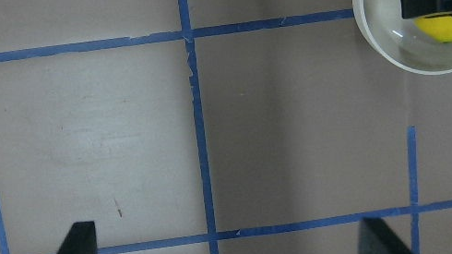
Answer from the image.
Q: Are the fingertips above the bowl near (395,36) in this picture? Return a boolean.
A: false
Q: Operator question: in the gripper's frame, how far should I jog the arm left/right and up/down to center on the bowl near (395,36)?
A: right by 0.204 meters and up by 0.064 meters
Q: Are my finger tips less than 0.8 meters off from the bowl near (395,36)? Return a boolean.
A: true
